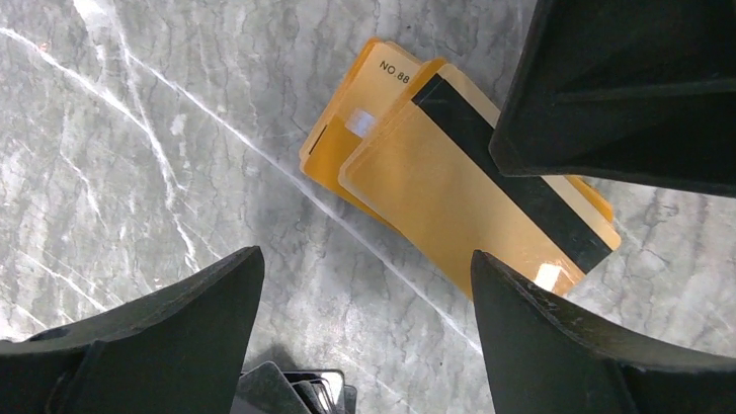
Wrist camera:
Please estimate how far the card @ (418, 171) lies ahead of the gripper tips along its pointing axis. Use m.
Around 0.027 metres
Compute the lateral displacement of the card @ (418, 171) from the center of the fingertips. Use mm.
Right 18 millimetres
